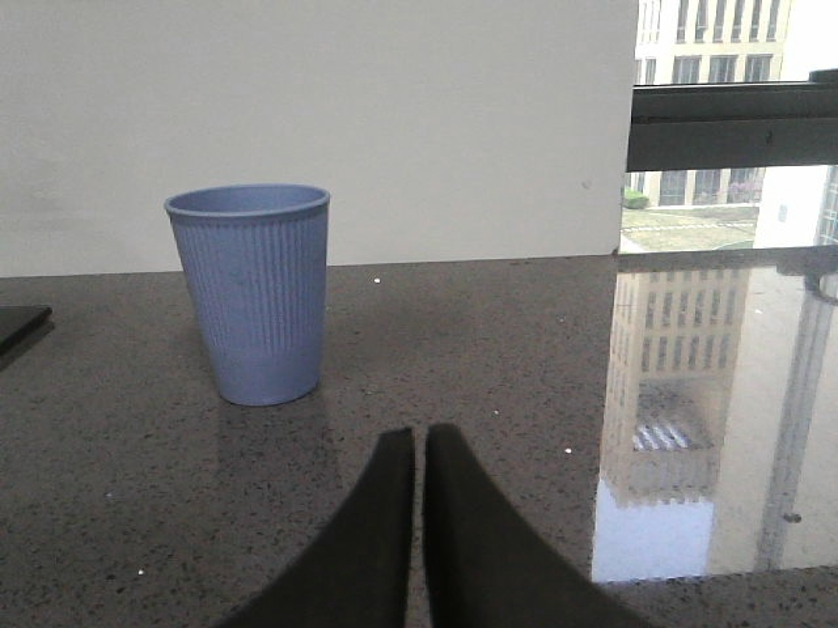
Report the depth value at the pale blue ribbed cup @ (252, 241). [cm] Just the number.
29.7
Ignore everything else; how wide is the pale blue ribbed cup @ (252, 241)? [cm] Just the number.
6.6
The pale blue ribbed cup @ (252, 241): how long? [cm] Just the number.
12.3
